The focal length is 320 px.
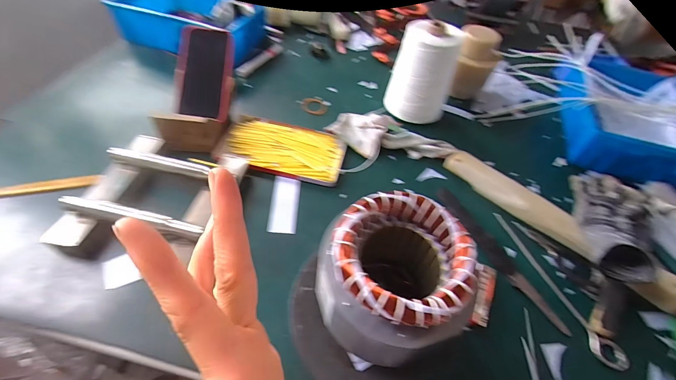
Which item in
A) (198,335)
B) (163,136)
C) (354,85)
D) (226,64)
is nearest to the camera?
(198,335)

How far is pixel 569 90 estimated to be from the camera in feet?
2.133

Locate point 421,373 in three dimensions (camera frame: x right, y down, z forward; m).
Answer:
(0.089, 0.196, 0.342)

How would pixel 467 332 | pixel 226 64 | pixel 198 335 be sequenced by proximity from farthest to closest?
pixel 226 64
pixel 467 332
pixel 198 335

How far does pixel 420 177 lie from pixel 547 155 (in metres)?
0.280

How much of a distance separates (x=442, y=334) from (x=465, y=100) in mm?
547

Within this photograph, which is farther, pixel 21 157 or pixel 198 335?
pixel 21 157

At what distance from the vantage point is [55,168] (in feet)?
1.758

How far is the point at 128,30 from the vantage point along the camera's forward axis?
2.189ft

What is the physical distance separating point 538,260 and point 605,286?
0.081m

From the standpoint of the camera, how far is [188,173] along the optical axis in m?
0.449

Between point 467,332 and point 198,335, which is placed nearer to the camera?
point 198,335

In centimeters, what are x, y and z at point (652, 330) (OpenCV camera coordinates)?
(39.5, 17.6, 40.1)

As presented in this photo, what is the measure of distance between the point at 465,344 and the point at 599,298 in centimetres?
20.3

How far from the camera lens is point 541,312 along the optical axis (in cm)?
40.7

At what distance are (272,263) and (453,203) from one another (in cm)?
28.6

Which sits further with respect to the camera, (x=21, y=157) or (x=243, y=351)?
(x=21, y=157)

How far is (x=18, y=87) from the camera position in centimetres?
79.2

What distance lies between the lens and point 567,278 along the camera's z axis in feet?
1.453

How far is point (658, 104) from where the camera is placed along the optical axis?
2.059 ft

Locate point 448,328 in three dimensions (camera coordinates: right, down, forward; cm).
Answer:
(9.3, 11.7, 27.1)

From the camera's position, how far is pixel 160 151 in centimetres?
49.4

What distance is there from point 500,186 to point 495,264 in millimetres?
130
